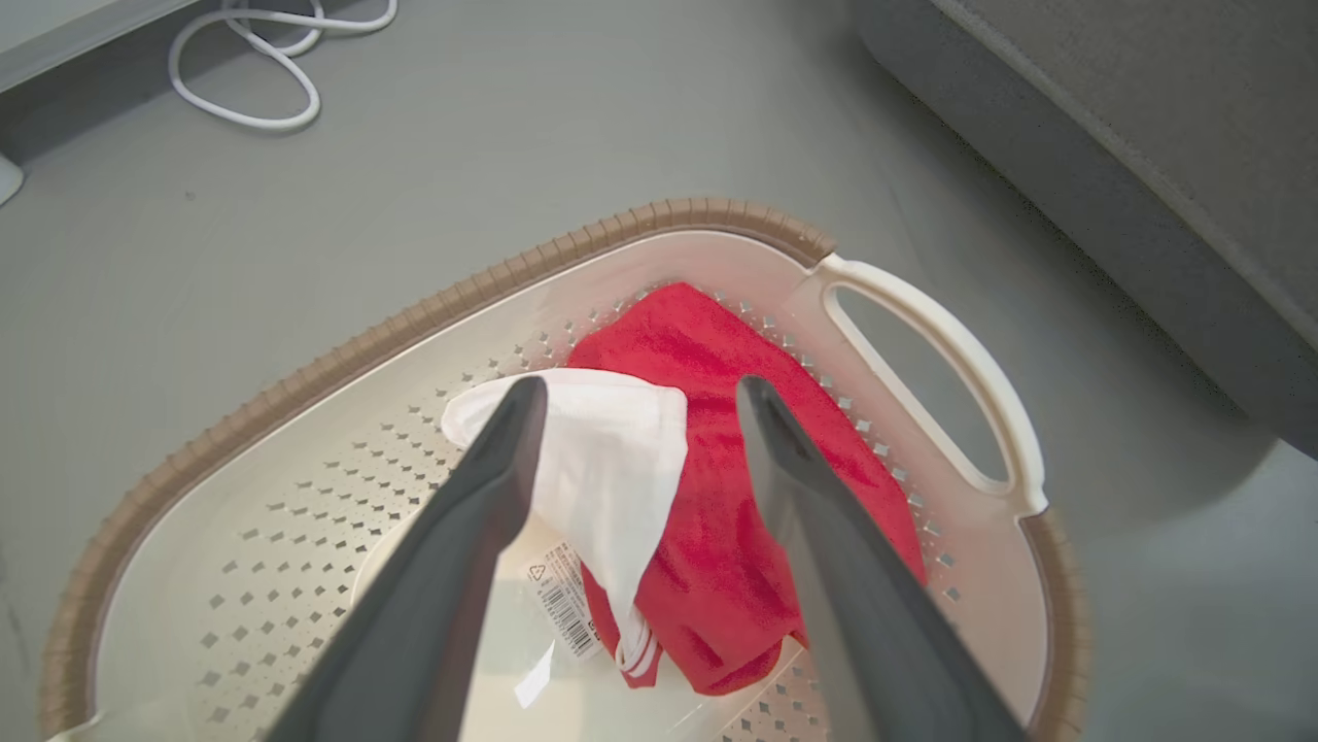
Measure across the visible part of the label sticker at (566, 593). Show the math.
Actual span ~ 5.9 cm
Opposite edges: (543, 554), (599, 650)
Apparent span = sqrt((599 - 543)**2 + (650 - 554)**2) = 111 px
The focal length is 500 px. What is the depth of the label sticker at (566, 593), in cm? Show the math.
Depth = focal length * actual span / apparent span = 500 * 5.9 / 111 = 26.6 cm
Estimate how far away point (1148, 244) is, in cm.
29.9
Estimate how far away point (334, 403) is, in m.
0.173
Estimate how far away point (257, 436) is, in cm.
16.1
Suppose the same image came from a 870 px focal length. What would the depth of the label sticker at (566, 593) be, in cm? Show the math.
Depth = focal length * actual span / apparent span = 870 * 5.9 / 111 = 46.2 cm
